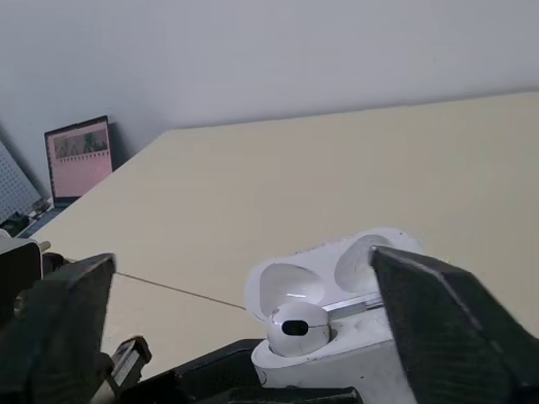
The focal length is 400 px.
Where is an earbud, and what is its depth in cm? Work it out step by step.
Position in the image: (297, 326)
Endpoints: (266, 333), (329, 324)
Apparent span = sqrt((329 - 266)^2 + (333 - 324)^2) = 64 px
True span ≈ 1.7 cm
Depth = focal length * true span / apparent span = 400 * 1.7 / 64 = 10.6 cm
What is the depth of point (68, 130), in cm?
105.7
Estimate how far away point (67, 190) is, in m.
1.123
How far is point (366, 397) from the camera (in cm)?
9.7
